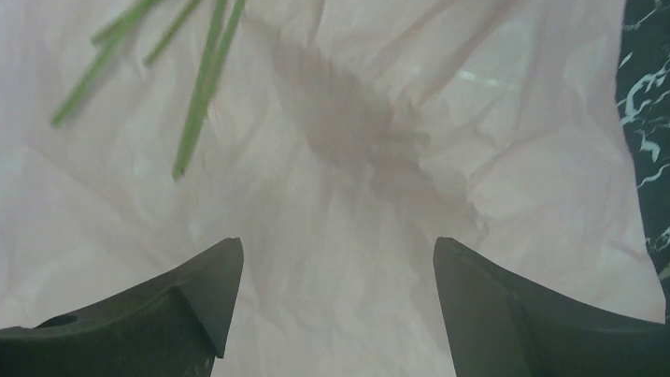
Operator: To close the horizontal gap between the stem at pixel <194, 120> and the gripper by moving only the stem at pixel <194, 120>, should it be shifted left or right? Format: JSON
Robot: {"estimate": "right"}
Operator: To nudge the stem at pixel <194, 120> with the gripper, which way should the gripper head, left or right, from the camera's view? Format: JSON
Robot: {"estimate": "left"}
